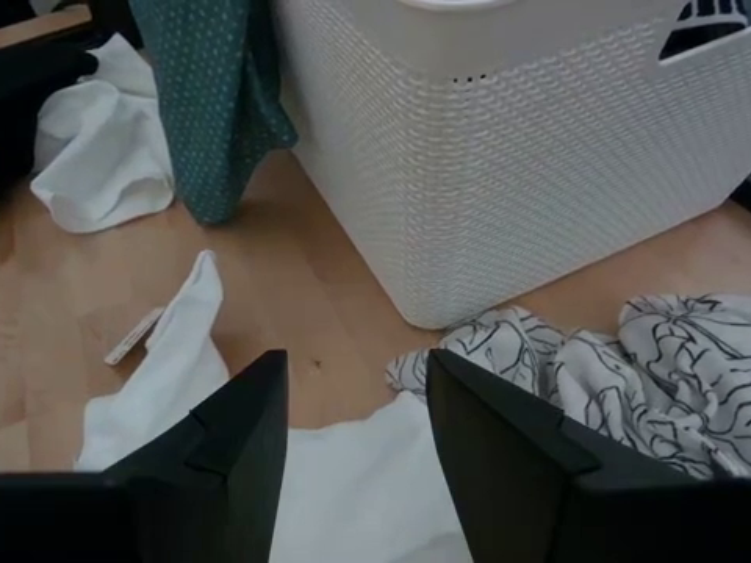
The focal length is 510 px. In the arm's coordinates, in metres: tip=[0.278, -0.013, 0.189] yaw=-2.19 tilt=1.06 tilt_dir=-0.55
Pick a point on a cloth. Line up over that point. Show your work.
Cloth: at (208, 36)
Going straight down, the gripper lands at: (381, 551)
Error right in the image ≈ -0.074 m
Error up in the image ≈ 0.245 m
Image right, in the arm's axes = (cos(yaw), sin(yaw)) = (cos(-2.19), sin(-2.19)) = (-0.580, -0.814)
Image up, in the arm's axes = (-sin(yaw), cos(yaw)) = (0.814, -0.580)
Move = error right · image right + error up · image up = -0.074 · (-0.580, -0.814) + 0.245 · (0.814, -0.580) = (0.242, -0.082) m
New position = tip + move = (0.278, -0.013) + (0.242, -0.082) = (0.520, -0.095) m
Distance to move = √(0.242² + (-0.082)²) = 0.256 m
Already lined up (within 0.02 m)? 0.256 ≥ 0.02, so no
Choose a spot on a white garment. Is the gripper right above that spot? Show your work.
White garment: at (102, 185)
Going straight down, the gripper lands at: (381, 551)
Error right in the image ≈ -0.219 m
Error up in the image ≈ 0.298 m
Image right, in the arm's axes = (cos(yaw), sin(yaw)) = (cos(-2.19), sin(-2.19)) = (-0.580, -0.814)
Image up, in the arm's axes = (-sin(yaw), cos(yaw)) = (0.814, -0.580)
Move = error right · image right + error up · image up = -0.219 · (-0.580, -0.814) + 0.298 · (0.814, -0.580) = (0.370, 0.005) m
New position = tip + move = (0.278, -0.013) + (0.370, 0.005) = (0.648, -0.008) m
Distance to move = √(0.370² + 0.005²) = 0.370 m
Lined up (within 0.02 m)? 0.370 ≥ 0.02, so no
